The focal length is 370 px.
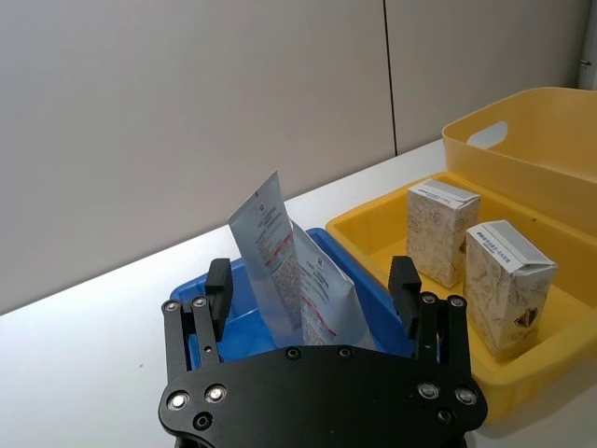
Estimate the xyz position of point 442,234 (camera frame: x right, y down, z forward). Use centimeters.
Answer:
(13.8, 1.0, 34.9)

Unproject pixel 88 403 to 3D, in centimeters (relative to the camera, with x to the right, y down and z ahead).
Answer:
(-20.3, 17.3, 35.1)

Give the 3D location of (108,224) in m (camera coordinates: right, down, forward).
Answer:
(-0.260, 0.000, 0.501)

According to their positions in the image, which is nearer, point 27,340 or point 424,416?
point 424,416

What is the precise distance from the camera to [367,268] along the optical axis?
1.057 feet

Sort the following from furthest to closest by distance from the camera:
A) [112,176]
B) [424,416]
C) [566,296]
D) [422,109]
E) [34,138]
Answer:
[422,109]
[112,176]
[34,138]
[566,296]
[424,416]

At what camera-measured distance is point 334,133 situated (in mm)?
596

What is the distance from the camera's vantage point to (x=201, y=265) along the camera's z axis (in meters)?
0.50

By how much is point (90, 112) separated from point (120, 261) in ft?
0.70

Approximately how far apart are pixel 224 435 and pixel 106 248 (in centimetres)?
48.8

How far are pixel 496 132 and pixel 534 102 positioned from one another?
0.583ft

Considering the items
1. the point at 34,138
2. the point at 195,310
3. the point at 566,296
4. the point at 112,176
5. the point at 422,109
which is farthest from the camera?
the point at 422,109

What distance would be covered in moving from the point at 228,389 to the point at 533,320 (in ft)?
0.86

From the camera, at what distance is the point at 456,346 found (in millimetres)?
137

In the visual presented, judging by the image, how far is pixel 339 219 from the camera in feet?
1.33

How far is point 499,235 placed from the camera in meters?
0.28

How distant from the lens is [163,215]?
53.1cm

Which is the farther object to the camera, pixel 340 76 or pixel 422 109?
pixel 422 109

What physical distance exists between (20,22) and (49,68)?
1.75 inches

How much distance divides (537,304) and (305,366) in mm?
231

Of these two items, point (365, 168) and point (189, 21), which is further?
point (365, 168)

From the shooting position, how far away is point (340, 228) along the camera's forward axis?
0.41 m

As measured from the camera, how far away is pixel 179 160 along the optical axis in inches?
19.80
